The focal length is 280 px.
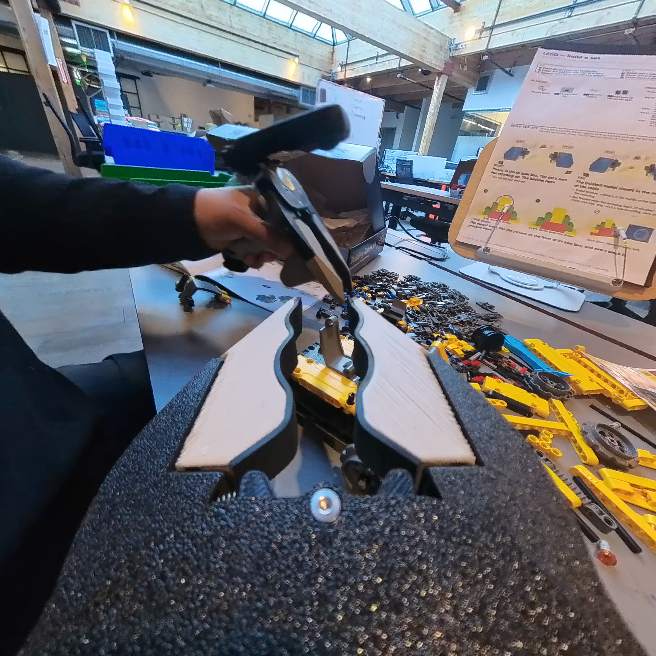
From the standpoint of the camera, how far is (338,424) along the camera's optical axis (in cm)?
19.3

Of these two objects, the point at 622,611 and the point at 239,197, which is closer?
the point at 622,611

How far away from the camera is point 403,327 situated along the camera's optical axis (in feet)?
1.136

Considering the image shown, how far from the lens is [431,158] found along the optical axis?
169.34 inches

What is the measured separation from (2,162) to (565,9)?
293.63 inches

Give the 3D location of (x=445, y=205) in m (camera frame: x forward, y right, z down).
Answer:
(2.094, 0.895, -0.927)

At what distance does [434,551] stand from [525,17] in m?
7.710

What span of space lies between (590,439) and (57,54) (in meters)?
6.841

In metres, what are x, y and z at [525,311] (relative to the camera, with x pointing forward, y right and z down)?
(0.477, 0.341, -0.028)

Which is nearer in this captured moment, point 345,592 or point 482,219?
point 345,592

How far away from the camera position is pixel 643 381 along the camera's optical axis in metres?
0.329

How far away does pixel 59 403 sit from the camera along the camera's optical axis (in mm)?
203

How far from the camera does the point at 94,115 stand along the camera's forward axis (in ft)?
12.895

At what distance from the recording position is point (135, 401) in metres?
0.325

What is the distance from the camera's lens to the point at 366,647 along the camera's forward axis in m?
0.037

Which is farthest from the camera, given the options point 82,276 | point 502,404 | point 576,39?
point 576,39

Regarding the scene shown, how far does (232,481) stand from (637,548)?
0.834 feet

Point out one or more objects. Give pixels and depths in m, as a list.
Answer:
- stand [568, 170]: 0.473 m
- open cardboard box [355, 198]: 0.527 m
